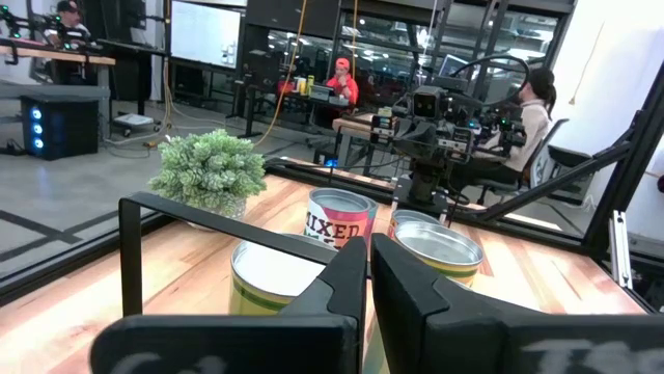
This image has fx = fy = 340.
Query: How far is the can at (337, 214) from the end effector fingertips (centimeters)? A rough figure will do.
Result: 15 cm
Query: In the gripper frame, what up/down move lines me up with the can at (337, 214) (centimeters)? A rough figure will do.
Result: 5 cm down
